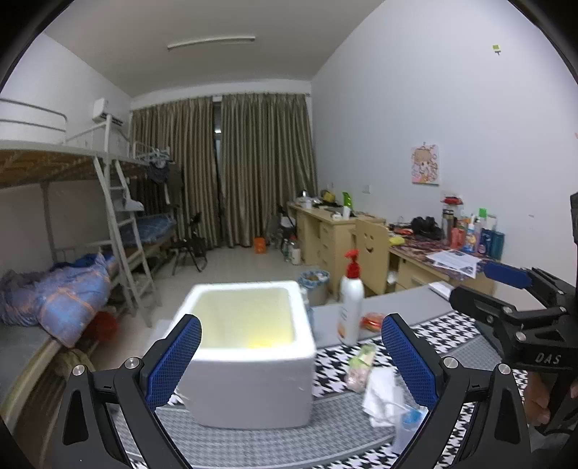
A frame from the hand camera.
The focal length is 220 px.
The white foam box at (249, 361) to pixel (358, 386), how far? approximately 0.21 m
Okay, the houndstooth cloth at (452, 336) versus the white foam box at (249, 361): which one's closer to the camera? the white foam box
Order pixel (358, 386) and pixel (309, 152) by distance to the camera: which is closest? pixel (358, 386)
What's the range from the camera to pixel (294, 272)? approximately 2.75 m
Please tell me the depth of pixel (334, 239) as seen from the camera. approximately 1.93 m
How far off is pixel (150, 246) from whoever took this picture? approximately 2.45 m
